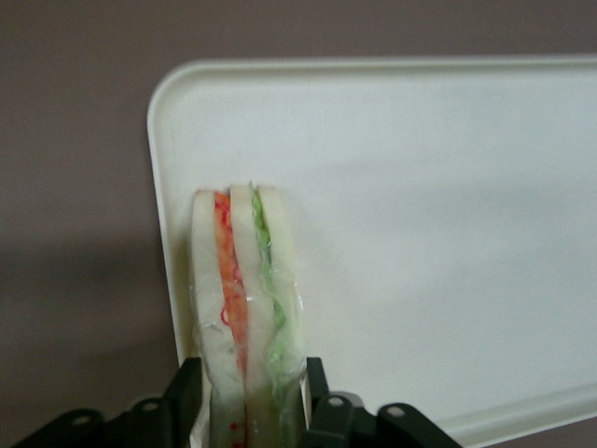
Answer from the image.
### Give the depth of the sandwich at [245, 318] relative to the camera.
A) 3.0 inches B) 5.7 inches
B) 5.7 inches

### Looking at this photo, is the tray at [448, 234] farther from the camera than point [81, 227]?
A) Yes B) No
A) Yes

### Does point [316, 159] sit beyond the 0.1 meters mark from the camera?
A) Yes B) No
A) Yes

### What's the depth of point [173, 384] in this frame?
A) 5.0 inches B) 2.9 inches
A) 5.0 inches

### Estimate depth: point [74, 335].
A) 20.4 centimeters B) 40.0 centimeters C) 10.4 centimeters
A) 20.4 centimeters

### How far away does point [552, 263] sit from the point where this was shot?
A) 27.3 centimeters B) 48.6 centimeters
A) 27.3 centimeters

